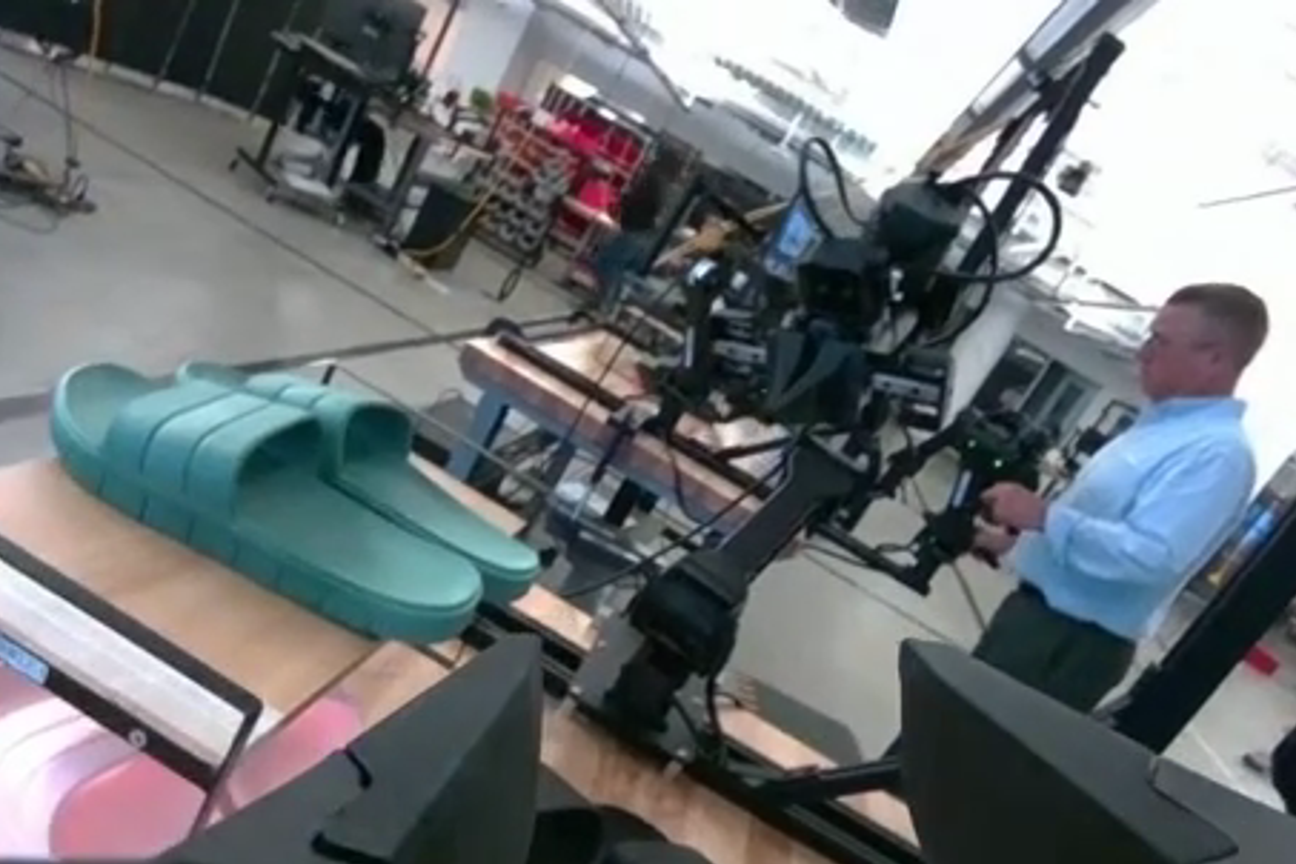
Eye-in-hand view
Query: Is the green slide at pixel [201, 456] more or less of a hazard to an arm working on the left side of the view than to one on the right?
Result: more
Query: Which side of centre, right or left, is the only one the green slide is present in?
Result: left
